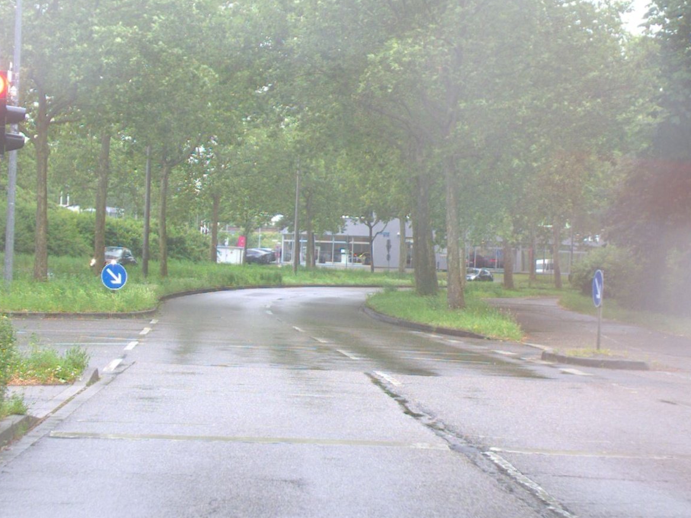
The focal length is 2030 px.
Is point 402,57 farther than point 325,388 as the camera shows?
Yes

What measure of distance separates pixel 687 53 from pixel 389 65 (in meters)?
8.38

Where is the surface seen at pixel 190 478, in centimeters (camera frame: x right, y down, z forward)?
(-106, 148, 1378)

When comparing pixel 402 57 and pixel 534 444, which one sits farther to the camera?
pixel 402 57

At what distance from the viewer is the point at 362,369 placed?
27.0 meters

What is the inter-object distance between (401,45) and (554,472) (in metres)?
36.4

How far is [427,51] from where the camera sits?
1947 inches

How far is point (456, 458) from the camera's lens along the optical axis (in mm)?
15771

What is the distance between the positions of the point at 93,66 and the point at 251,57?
637 cm

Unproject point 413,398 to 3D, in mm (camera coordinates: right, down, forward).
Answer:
(763, 1556, 22737)

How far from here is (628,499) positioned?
13.4 m

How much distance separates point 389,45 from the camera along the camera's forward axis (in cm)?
5340

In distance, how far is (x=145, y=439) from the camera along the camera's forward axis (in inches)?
640

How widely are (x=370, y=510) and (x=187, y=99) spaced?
47115 millimetres

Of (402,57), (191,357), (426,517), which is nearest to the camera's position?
(426,517)

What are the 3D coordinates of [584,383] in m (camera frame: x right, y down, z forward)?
(3.19, 1.65, 27.07)

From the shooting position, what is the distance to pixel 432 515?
12.0 metres

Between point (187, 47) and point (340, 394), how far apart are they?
35.8 meters

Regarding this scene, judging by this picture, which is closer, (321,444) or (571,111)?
(321,444)

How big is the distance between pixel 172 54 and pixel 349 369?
29.4 meters

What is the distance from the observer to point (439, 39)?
50.8 meters

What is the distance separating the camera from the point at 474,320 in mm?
48263

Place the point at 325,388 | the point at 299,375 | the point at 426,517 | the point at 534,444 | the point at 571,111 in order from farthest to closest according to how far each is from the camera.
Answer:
the point at 571,111, the point at 299,375, the point at 325,388, the point at 534,444, the point at 426,517
